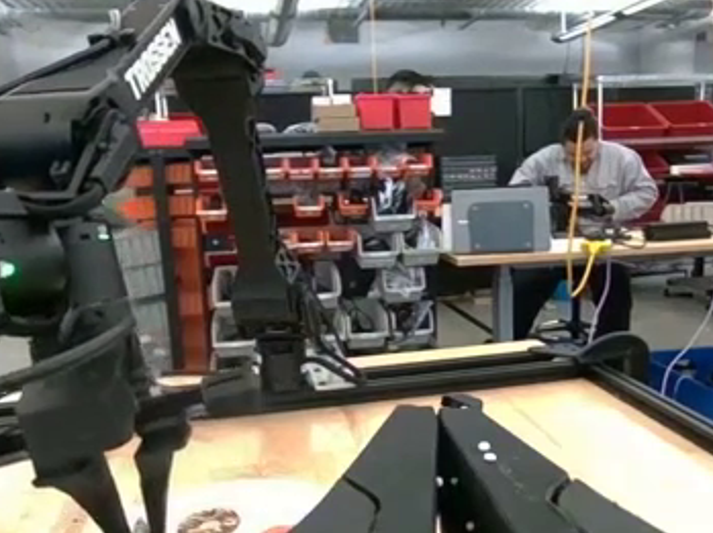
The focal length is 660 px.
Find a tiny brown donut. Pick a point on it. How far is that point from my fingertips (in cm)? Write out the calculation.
Where the fingertips would meet: pixel (433, 420), depth ≈ 10.9 cm
Tiny brown donut: pixel (209, 525), depth ≈ 47.0 cm
Forward = object depth − fingertip depth = 47.0 − 10.9 = 36.1 cm
Right of the fingertips ≈ -12.4 cm
Down from the fingertips ≈ 13.7 cm
Straight-line distance = √(forward² + right² + down²) = √(36.1² + (-12.4)² + 13.7²) = 40.6 cm
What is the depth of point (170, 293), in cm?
246.6
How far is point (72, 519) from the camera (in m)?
0.516
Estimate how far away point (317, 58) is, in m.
4.767
